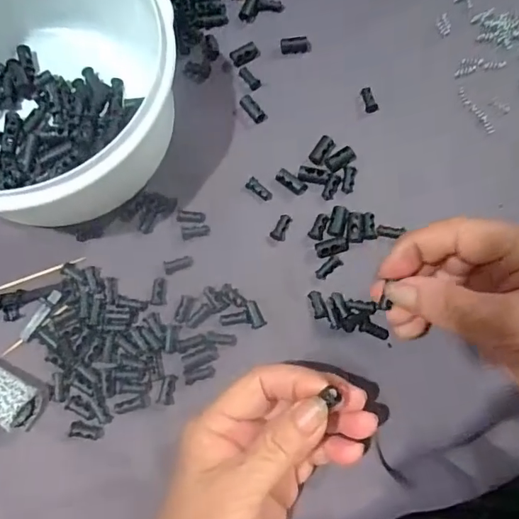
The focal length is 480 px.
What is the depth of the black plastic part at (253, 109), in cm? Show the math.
Opposite edges: (242, 96), (263, 121)
Physical span ≈ 2.1 cm
Span in pixels = √((263 - 242)² + (121 - 96)²) = 33 px
Distance = focal length · physical span / span in pixels = 480 · 2.1 / 33 = 30.5 cm
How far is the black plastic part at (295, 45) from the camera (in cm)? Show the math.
Opposite edges: (280, 46), (310, 44)
Physical span ≈ 2.1 cm
Span in pixels = √((310 - 280)² + (46 - 44)²) = 30 px
Distance = focal length · physical span / span in pixels = 480 · 2.1 / 30 = 33.6 cm
